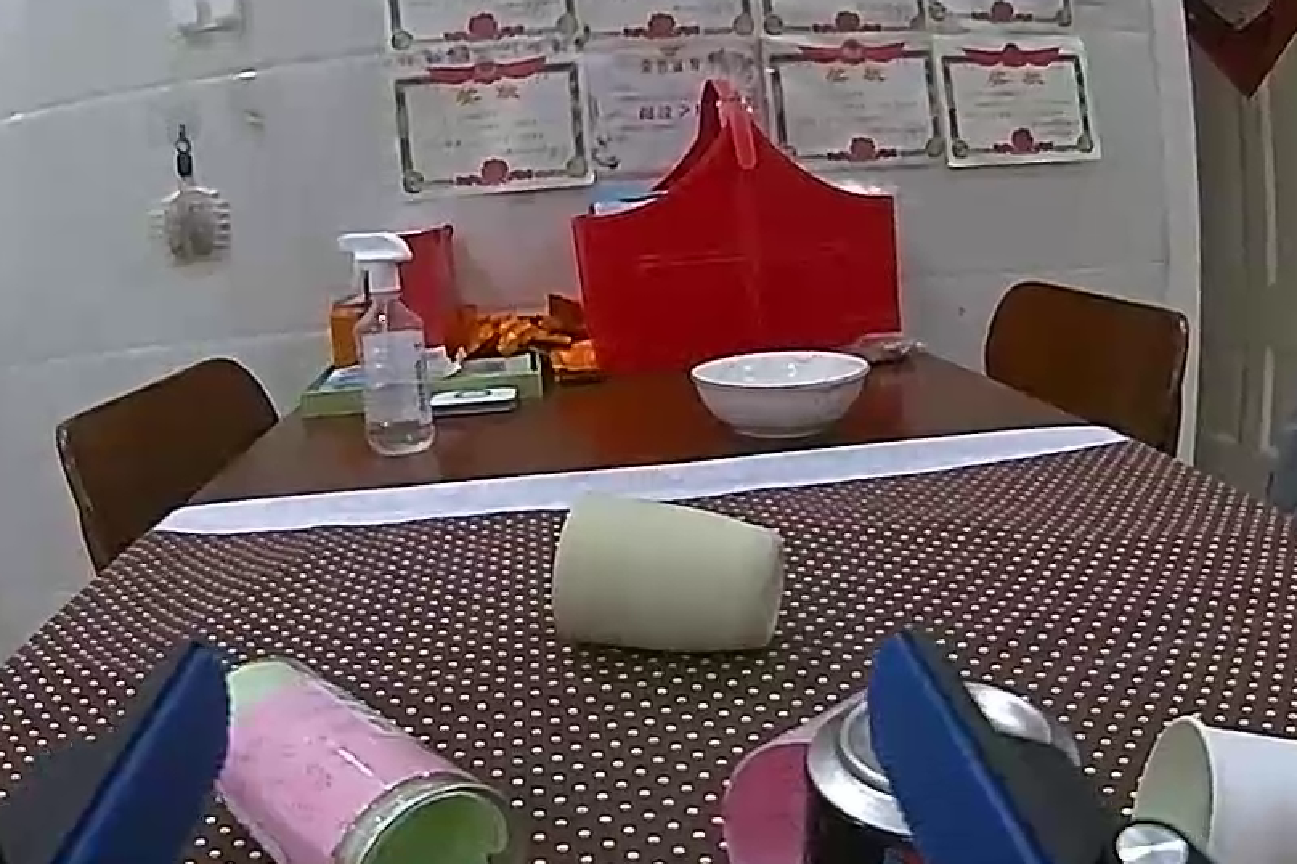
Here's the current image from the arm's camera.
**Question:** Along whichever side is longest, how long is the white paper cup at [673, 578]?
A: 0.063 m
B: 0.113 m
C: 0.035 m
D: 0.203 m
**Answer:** B: 0.113 m

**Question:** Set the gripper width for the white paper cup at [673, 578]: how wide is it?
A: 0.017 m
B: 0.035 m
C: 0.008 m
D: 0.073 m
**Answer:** D: 0.073 m

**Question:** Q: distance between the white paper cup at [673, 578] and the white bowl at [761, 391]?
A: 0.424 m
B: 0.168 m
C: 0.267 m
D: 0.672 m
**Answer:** A: 0.424 m

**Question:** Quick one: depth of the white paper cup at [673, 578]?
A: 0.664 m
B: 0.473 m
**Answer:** B: 0.473 m

